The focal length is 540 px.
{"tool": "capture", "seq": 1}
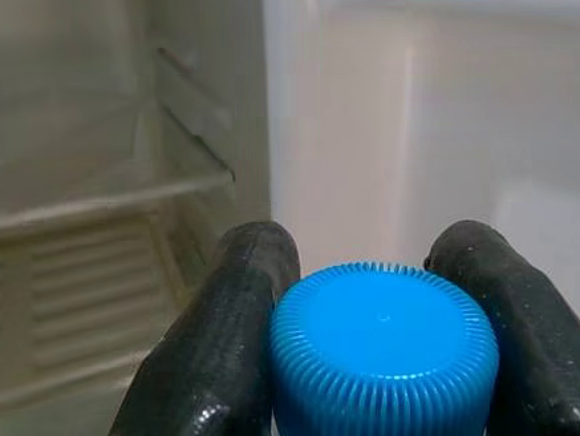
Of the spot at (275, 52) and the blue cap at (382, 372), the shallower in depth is the blue cap at (382, 372).
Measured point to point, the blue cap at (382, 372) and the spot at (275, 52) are 0.142 m apart.
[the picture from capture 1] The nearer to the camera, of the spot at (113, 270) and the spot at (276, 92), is the spot at (276, 92).
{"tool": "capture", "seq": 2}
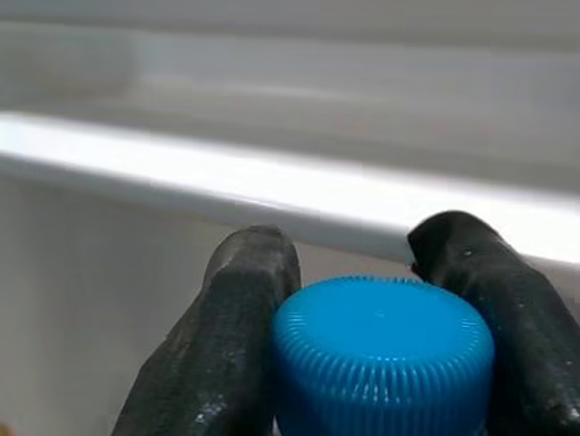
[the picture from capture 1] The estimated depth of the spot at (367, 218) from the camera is 0.227 m.
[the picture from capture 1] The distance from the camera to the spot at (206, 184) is 0.432 m.
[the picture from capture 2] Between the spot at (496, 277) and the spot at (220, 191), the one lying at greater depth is the spot at (220, 191).
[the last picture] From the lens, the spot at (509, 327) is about 0.064 m away.
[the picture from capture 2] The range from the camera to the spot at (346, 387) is 0.060 m.
